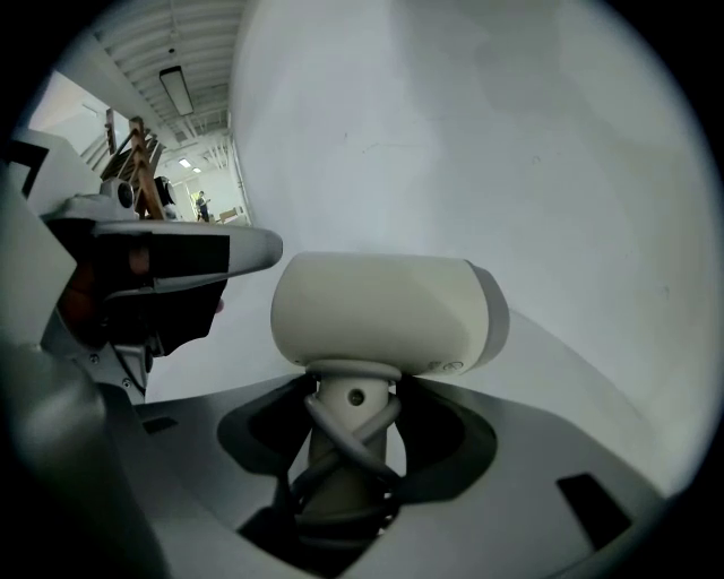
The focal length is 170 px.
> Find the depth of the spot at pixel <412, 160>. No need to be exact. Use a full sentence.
The spot at pixel <412, 160> sits 0.20 m from the camera.
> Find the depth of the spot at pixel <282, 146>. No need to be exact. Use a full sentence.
The spot at pixel <282, 146> sits 0.51 m from the camera.
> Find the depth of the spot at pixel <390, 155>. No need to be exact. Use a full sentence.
The spot at pixel <390, 155> sits 0.22 m from the camera.
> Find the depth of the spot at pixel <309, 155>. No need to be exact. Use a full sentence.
The spot at pixel <309, 155> sits 0.40 m from the camera.
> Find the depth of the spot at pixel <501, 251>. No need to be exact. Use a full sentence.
The spot at pixel <501, 251> sits 0.16 m from the camera.
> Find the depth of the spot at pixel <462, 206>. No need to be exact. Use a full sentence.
The spot at pixel <462, 206> sits 0.18 m from the camera.
